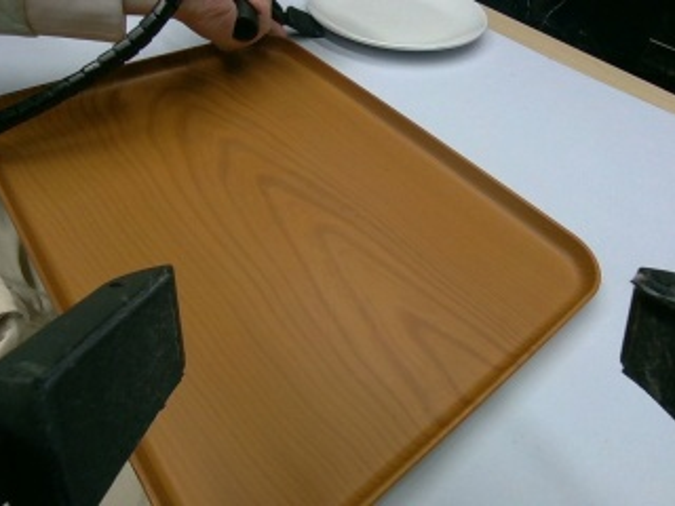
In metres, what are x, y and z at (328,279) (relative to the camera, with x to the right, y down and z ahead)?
(-0.005, 0.015, 0.264)

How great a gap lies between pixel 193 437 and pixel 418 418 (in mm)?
102

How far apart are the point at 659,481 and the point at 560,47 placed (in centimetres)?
48.9

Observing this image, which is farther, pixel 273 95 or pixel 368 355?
pixel 273 95

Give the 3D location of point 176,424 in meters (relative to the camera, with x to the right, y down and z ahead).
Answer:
(-0.071, 0.077, 0.208)

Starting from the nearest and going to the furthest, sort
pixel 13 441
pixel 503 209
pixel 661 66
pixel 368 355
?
pixel 13 441
pixel 368 355
pixel 503 209
pixel 661 66

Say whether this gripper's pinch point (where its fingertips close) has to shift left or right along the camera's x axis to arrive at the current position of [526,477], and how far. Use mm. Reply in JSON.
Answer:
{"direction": "right", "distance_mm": 69}

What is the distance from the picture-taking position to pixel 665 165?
35.8 centimetres

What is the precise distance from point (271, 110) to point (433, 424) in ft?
0.897

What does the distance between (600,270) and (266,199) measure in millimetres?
212

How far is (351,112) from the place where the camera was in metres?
0.380

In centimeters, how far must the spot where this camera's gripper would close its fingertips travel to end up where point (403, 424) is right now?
12.4

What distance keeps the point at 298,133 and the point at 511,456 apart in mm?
262

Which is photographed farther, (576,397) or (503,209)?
(503,209)

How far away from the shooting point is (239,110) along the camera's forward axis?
0.373m

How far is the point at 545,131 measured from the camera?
1.253 ft

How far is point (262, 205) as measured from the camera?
0.302 m

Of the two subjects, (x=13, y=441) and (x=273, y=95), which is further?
(x=273, y=95)

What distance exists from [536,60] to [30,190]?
472 mm

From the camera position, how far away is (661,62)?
156.8cm

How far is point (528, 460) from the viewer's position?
203 mm

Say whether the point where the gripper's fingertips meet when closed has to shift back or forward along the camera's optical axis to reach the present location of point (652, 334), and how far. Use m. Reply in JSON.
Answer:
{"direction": "back", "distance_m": 0.033}

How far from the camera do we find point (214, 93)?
0.388 meters

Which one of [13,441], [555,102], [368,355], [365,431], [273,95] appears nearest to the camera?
[13,441]

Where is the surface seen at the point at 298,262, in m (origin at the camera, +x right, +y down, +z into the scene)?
(-0.022, 0.006, 0.271)

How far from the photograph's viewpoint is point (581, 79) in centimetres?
45.0

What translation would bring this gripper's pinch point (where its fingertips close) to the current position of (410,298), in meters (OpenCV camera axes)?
(0.026, 0.019, 0.146)
